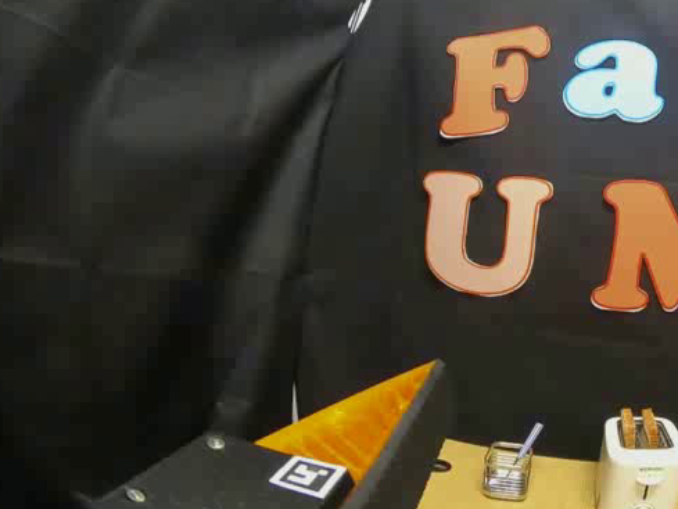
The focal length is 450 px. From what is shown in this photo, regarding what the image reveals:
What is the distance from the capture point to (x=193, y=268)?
92.4 centimetres

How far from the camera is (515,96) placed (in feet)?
2.87

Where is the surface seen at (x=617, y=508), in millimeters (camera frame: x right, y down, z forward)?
(321, 453, 482)

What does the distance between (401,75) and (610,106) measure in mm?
538

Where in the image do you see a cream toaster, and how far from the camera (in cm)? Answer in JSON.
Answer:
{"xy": [642, 470], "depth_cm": 46.2}

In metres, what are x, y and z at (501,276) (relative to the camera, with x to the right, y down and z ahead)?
(0.315, 0.053, 0.855)

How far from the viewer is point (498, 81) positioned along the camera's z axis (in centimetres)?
90.3

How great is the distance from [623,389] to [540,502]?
1.007 ft

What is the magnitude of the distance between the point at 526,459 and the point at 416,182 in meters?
0.69

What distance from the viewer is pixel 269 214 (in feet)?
3.48

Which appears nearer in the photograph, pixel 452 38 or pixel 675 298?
pixel 675 298

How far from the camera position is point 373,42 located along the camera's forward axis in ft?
3.72

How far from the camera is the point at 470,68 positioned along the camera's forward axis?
95.0 cm

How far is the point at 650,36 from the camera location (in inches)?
27.58

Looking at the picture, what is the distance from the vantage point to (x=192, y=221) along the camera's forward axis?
0.91m

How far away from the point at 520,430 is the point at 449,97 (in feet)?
2.81

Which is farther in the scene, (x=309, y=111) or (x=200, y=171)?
(x=309, y=111)

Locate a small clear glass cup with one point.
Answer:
(506,472)

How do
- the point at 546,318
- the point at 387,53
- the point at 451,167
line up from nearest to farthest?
the point at 546,318
the point at 451,167
the point at 387,53
